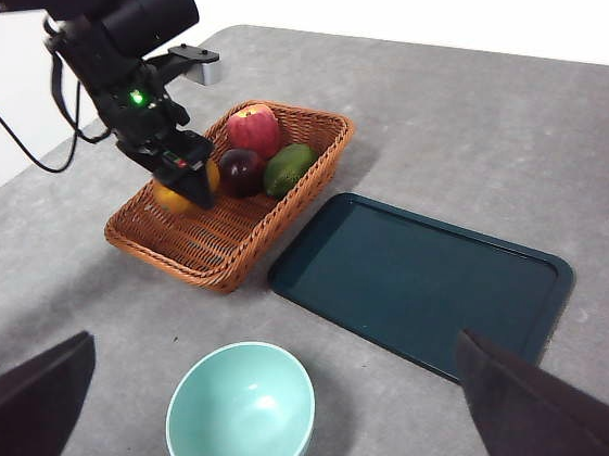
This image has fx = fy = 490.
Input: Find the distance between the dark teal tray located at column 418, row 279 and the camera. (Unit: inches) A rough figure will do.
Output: roughly 19 inches
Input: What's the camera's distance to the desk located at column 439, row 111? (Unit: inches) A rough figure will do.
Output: roughly 27 inches
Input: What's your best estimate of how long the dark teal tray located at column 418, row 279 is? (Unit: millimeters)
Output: roughly 272 millimeters
